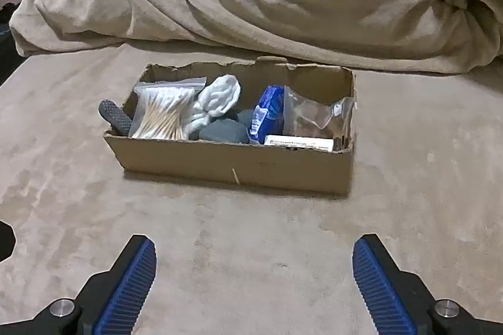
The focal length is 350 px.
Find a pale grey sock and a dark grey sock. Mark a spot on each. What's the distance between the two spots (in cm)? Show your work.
Pale grey sock: at (217, 97), depth ≈ 35.0 cm
Dark grey sock: at (223, 133), depth ≈ 34.1 cm
Gap across the image ≈ 3.8 cm
Depth gap = 35.0 − 34.1 = 0.9 cm
Total distance = √(gap across the image² + depth gap²) = √(3.8² + 0.9²) = 3.9 cm
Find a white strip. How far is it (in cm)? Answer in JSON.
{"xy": [298, 143], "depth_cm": 31.8}
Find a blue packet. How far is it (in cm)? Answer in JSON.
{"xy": [266, 111], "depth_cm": 33.6}
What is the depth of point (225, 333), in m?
0.263
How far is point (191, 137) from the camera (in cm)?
37.3
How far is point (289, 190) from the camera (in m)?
0.345
